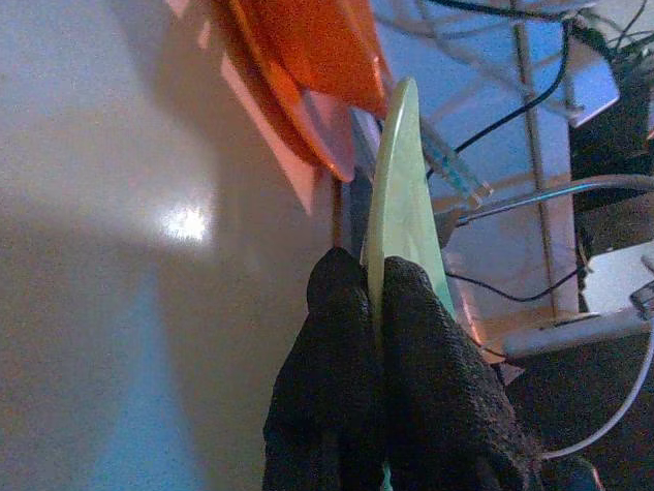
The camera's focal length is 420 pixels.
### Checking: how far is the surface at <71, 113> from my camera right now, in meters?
0.101 meters

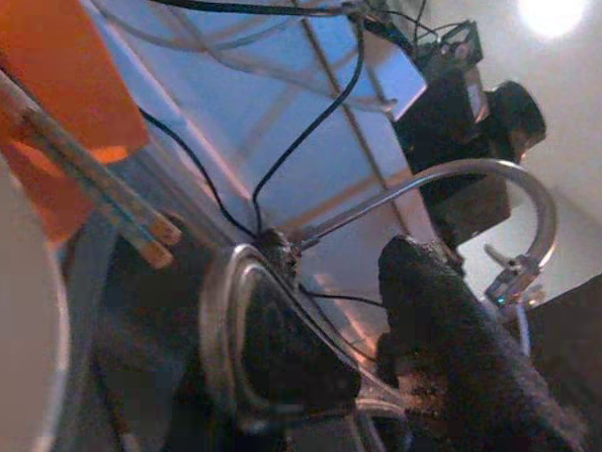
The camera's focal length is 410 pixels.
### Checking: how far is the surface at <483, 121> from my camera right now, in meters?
0.646 meters

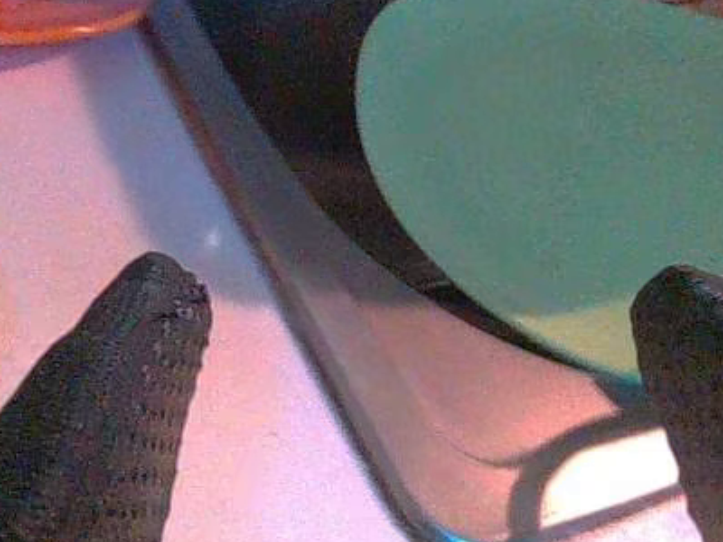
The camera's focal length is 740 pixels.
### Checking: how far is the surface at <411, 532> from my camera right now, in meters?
0.177 meters

